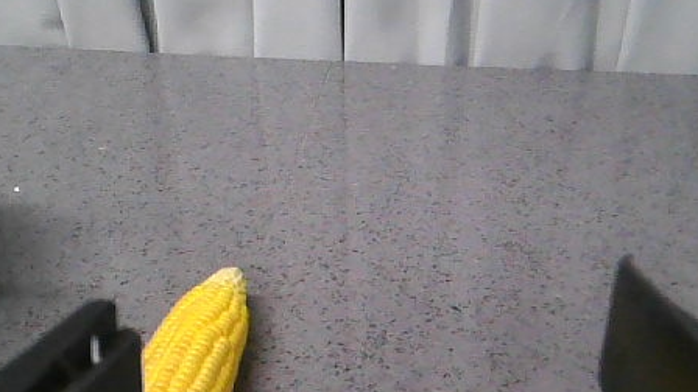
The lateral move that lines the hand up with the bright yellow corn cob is 7.7 cm to the left.
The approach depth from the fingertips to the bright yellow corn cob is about 19.5 cm.
